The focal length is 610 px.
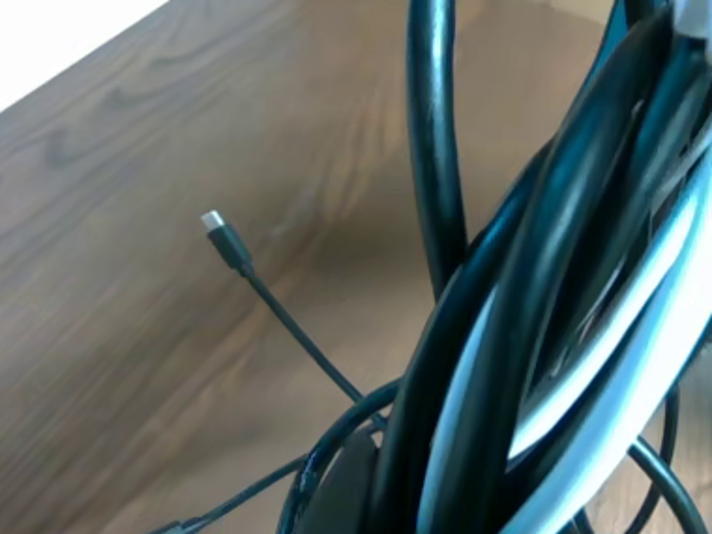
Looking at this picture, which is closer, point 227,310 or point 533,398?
point 533,398

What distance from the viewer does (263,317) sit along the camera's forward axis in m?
0.49

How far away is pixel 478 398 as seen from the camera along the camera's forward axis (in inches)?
2.70

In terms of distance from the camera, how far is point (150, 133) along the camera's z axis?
2.025 ft

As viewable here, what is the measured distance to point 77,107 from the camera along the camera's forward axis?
63.5 cm

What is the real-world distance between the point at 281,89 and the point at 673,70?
0.64m

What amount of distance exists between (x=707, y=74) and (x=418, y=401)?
53 millimetres

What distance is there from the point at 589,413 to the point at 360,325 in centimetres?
42.3

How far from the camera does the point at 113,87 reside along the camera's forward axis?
65.9 centimetres

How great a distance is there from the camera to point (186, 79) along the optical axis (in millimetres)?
673

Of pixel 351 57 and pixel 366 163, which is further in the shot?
pixel 351 57

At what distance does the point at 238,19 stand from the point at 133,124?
0.22 metres

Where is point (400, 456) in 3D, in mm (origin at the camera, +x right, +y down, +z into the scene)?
(6, 24, 78)

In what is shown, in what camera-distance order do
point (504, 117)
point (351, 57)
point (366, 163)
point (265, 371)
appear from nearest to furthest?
point (265, 371), point (366, 163), point (504, 117), point (351, 57)

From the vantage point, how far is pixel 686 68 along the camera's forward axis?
0.07m

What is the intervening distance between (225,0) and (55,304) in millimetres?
459

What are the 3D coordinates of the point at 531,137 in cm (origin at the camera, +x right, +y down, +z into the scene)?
(19.1, -14.1, 64.2)

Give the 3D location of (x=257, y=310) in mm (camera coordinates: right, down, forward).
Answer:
(-75, 34, 495)

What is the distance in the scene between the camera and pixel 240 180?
0.58 metres

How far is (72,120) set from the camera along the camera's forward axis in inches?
24.52

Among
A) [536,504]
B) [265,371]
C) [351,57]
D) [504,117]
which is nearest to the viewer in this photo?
[536,504]

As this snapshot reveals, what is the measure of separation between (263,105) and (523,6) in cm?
41.3

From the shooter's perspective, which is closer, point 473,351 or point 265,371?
point 473,351
